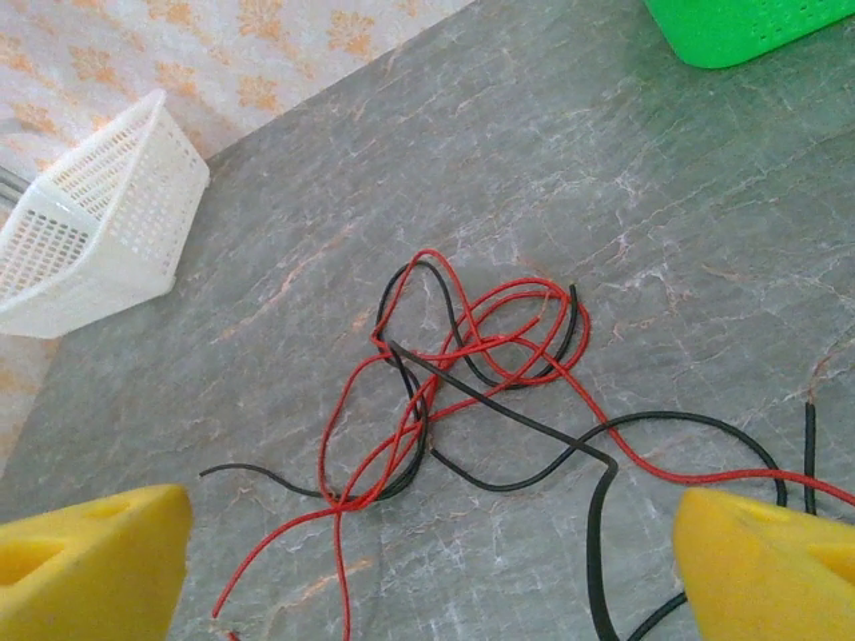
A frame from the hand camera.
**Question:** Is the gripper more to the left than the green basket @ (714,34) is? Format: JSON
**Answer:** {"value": true}

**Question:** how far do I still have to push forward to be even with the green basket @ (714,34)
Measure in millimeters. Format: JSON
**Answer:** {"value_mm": 257}

